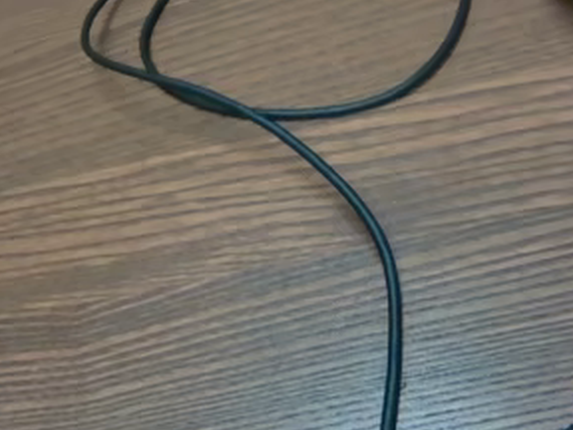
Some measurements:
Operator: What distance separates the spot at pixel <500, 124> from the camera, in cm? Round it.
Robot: 27
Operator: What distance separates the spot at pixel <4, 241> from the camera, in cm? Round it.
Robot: 29
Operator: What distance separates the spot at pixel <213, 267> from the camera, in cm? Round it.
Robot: 26
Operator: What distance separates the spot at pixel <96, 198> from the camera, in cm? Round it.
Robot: 29
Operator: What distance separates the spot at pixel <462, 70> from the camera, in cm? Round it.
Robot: 29
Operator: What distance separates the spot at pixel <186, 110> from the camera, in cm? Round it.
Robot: 32
